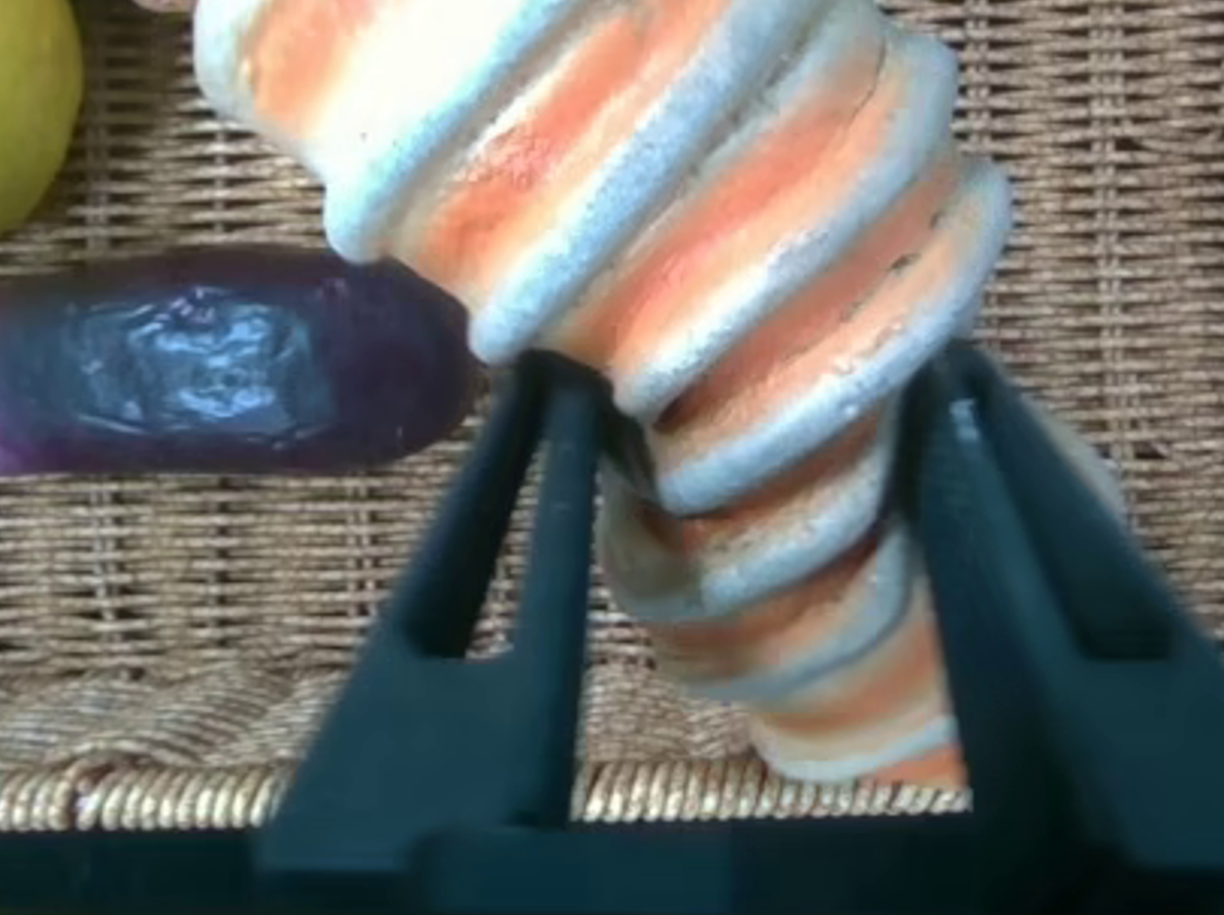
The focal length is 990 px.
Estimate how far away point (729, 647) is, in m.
0.117
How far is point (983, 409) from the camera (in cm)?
9.7
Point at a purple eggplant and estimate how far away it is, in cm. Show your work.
Location: (113, 363)
Edge pixels: (94, 264), (99, 472)
Apparent span = sqrt((99 - 94)**2 + (472 - 264)**2) = 208 px
Physical span ~ 3.7 cm
Distance = focal length * physical span / apparent span = 990 * 3.7 / 208 = 17.6 cm
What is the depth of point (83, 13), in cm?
21.4
